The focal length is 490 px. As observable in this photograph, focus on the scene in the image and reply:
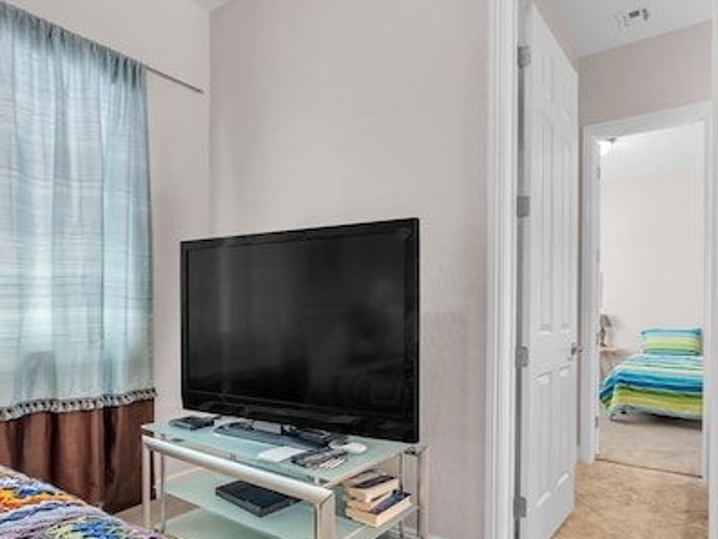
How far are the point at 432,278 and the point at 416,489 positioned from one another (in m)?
0.92

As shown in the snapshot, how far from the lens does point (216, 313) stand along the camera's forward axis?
229cm

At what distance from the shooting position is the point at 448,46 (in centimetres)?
207

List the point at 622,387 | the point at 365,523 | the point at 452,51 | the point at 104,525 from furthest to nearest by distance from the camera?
the point at 622,387 → the point at 452,51 → the point at 365,523 → the point at 104,525

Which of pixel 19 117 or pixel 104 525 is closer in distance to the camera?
pixel 104 525

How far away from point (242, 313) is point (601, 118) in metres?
2.64

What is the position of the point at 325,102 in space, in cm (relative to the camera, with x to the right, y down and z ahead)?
(-14, -81, 251)

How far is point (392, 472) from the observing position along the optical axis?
2135 millimetres

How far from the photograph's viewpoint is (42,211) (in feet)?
7.95

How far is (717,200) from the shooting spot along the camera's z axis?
53.4 inches

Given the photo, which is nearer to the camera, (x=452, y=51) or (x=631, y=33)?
(x=452, y=51)

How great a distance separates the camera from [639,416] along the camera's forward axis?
4470 millimetres

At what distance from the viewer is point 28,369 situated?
7.70 ft

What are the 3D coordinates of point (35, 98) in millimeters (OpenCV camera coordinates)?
(-1386, -730, 2452)

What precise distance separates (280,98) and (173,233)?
0.97 metres

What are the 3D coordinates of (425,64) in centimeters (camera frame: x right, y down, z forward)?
(30, -87, 214)

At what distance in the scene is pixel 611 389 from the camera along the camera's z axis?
4.38m

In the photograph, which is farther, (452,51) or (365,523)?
(452,51)

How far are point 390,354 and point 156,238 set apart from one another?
174cm

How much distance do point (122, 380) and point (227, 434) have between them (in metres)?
0.83

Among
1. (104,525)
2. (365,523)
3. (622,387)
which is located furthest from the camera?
(622,387)

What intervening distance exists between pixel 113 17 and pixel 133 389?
6.20 ft

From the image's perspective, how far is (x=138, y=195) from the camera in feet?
8.97
